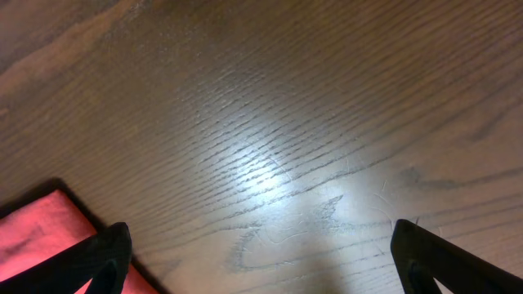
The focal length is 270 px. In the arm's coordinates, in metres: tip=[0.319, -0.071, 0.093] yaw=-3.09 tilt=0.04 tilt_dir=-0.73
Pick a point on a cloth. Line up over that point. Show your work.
Cloth: pixel (47, 225)
Spot straight below the gripper: (264, 137)
Offset right in the image ≈ -0.183 m
Offset up in the image ≈ -0.082 m
Image right, in the arm's axes = (cos(yaw), sin(yaw)) = (cos(-3.09), sin(-3.09)) = (-0.999, -0.052)
Image up, in the arm's axes = (-sin(yaw), cos(yaw)) = (0.052, -0.999)
Move = offset right × image right + offset up × image up = -0.183 × (-0.999, -0.052) + (-0.082) × (0.052, -0.999) = (0.179, 0.091) m
New position = tip + move = (0.319, -0.071) + (0.179, 0.091) = (0.498, 0.020) m
Distance to move = √(0.179² + 0.091²) = 0.201 m
Already lined up (within 0.02 m)? 0.201 ≥ 0.02, so no
